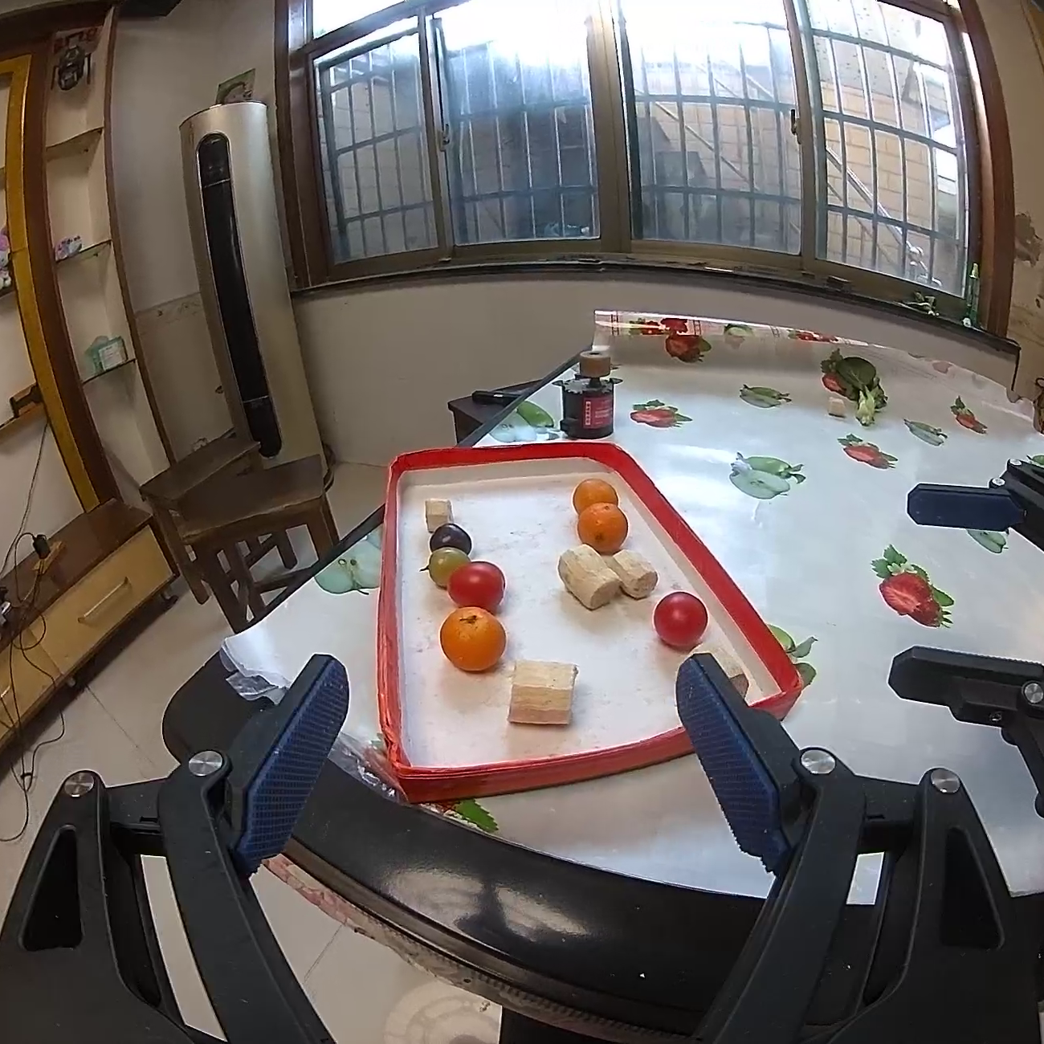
the small chunk @ x=542, y=687 width across (cm) = 3
depth reading for the red tomato @ x=680, y=617 (cm) = 26
the cork lid @ x=596, y=364 vs the small chunk @ x=542, y=687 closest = small chunk
farther from lens, the green fruit @ x=444, y=560 or the red-rimmed white tray @ x=453, y=744 = green fruit
